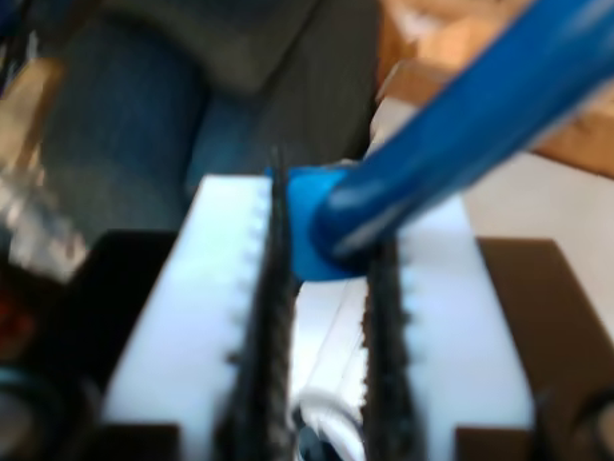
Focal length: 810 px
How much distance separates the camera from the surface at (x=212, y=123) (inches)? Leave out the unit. 46.9
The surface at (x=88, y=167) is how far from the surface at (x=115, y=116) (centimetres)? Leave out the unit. 8.3
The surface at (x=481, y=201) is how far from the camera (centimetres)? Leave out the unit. 177.4
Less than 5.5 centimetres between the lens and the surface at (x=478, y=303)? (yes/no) No
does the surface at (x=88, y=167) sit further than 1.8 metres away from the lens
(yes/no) No
